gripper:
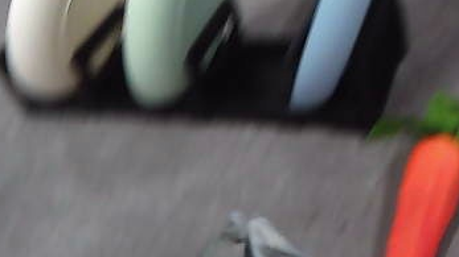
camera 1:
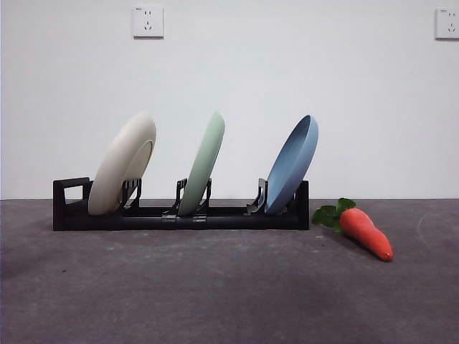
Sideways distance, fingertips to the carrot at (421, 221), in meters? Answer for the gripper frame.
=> right: 0.111
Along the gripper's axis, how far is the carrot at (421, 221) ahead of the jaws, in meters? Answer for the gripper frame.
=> 0.217
